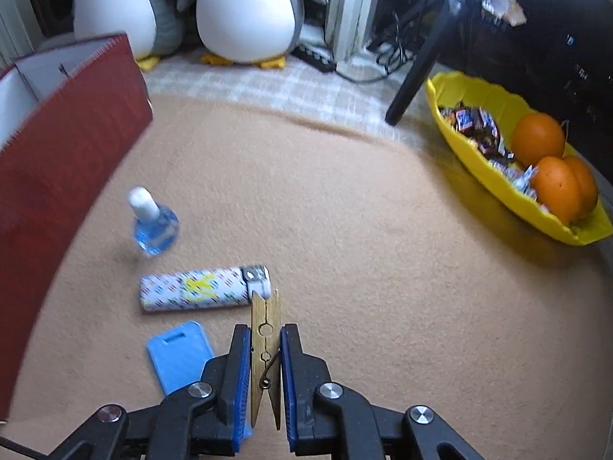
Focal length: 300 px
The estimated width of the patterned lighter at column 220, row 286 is 2.3 cm.
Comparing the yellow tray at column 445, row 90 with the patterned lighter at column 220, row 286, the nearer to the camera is the patterned lighter.
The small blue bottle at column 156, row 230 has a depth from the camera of 17.5 cm.
